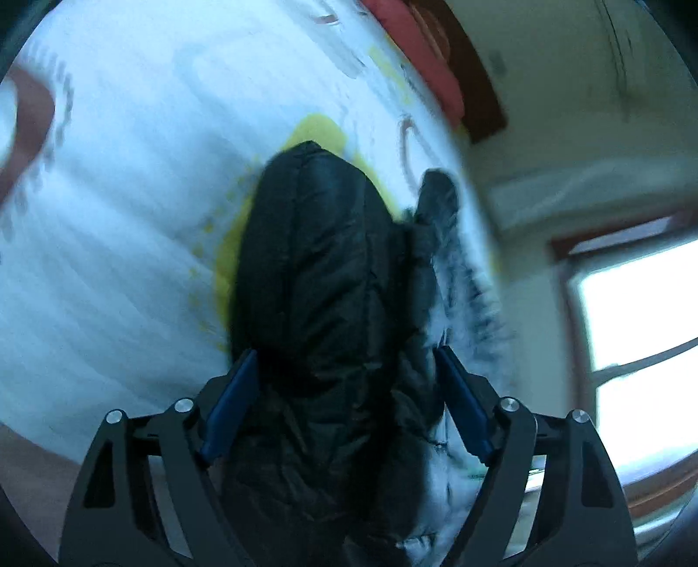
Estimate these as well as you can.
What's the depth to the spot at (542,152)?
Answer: Around 122.1 centimeters.
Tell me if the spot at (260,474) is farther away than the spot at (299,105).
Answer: No.
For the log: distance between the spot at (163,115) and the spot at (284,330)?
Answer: Around 12.2 centimeters.
